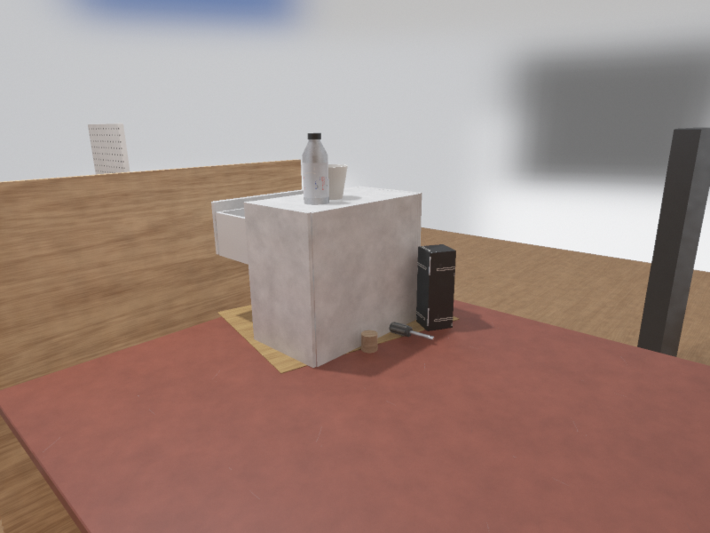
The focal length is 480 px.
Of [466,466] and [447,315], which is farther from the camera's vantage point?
[447,315]

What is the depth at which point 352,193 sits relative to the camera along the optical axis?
1237 mm

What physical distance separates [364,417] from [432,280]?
1.435ft

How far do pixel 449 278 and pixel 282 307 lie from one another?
42.6 cm

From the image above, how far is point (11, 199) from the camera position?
3.808 ft

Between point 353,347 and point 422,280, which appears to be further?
point 422,280

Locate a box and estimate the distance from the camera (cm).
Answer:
(436, 287), 120.8 cm

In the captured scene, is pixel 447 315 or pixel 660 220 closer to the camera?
pixel 447 315

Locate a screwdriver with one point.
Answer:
[406,330]

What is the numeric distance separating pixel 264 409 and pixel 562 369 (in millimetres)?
638

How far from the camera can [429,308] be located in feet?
3.998

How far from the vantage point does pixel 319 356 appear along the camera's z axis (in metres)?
1.057

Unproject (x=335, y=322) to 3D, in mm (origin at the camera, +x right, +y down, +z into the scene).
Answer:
(-43, 126, 1077)

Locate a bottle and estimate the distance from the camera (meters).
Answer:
(315, 171), 1.038 meters

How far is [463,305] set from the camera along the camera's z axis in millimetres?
1419

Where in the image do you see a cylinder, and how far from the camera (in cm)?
(369, 341), 111.4 cm

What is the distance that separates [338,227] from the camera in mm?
1027

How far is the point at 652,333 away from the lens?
224.5 centimetres

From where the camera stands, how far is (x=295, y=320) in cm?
106.2

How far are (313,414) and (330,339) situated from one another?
0.709ft

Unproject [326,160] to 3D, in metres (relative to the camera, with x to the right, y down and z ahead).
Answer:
(-0.063, -0.231, 1.046)
